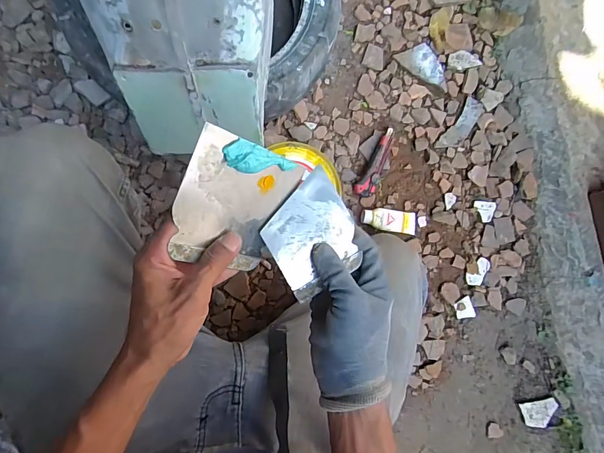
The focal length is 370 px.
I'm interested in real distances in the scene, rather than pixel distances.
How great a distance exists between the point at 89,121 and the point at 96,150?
274 mm

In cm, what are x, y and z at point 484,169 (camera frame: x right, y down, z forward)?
(37.9, -11.9, 77.1)

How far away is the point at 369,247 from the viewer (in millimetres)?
383

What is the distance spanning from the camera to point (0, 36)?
2.070ft

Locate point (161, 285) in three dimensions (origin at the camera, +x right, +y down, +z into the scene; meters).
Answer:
(-0.118, 0.050, 0.309)

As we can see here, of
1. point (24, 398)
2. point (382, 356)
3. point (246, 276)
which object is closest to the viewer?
point (382, 356)

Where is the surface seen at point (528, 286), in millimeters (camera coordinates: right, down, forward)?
(478, 128, 783)

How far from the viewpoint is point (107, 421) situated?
29.0cm

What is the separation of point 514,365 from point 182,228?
75.3cm

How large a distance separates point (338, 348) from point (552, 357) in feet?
2.288

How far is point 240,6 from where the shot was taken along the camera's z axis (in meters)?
0.375

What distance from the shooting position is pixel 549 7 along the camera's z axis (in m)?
0.739

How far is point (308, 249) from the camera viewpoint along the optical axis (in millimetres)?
379

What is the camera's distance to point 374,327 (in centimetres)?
32.8

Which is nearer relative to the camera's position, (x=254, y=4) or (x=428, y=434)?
(x=254, y=4)

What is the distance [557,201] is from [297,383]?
2.122 ft

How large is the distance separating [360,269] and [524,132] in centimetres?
60.7

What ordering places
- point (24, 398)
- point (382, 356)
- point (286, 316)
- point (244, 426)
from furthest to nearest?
1. point (286, 316)
2. point (244, 426)
3. point (24, 398)
4. point (382, 356)

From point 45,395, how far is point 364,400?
0.994 ft

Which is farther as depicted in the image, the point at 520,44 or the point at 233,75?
the point at 520,44

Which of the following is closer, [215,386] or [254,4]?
[254,4]

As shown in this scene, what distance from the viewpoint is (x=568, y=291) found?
0.767 meters

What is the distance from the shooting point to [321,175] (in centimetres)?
38.4
